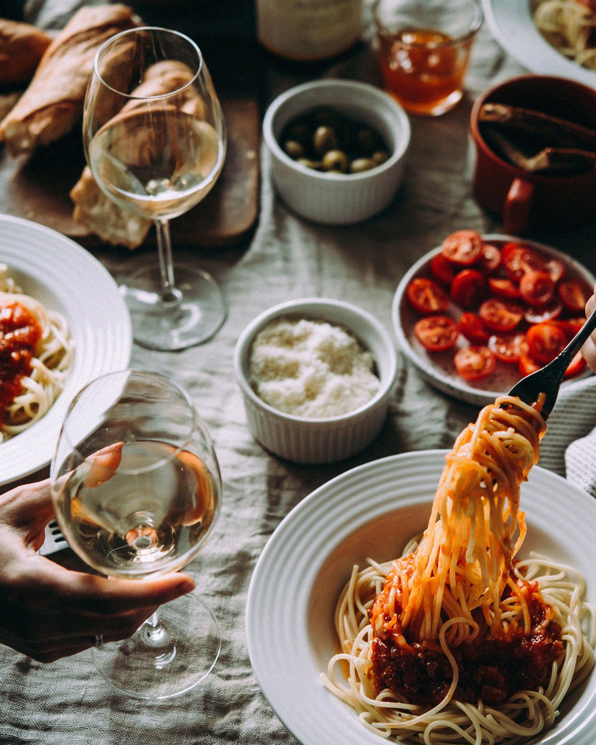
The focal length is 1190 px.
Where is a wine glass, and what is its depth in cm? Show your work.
Position in the image: (142, 517)
Opposite edges: (120, 372), (167, 696)
Apparent size = √((167 - 120)² + (696 - 372)²) = 327 px
Real size ≈ 15.2 cm
Depth = focal length · real size / apparent size = 1190 · 15.2 / 327 = 55.3 cm
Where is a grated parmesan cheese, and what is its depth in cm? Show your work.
Position in the image: (311, 369)
Opposite edges: (250, 354), (378, 385)
Apparent size = √((378 - 250)² + (385 - 354)²) = 132 px
Real size ≈ 7.8 cm
Depth = focal length · real size / apparent size = 1190 · 7.8 / 132 = 70.3 cm
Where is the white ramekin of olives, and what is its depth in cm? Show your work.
Position in the image: (336, 150)
Opposite edges: (293, 89), (379, 211)
Apparent size = √((379 - 293)² + (211 - 89)²) = 149 px
Real size ≈ 10.4 cm
Depth = focal length · real size / apparent size = 1190 · 10.4 / 149 = 83.1 cm
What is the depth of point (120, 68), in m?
0.667
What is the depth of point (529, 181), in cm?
76.6
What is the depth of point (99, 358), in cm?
68.1
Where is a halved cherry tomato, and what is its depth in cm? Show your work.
Position in the image: (500, 314)
Opposite edges: (478, 310), (521, 318)
Apparent size = √((521 - 478)² + (318 - 310)²) = 44 px
Real size ≈ 2.8 cm
Depth = focal length · real size / apparent size = 1190 · 2.8 / 44 = 75.7 cm
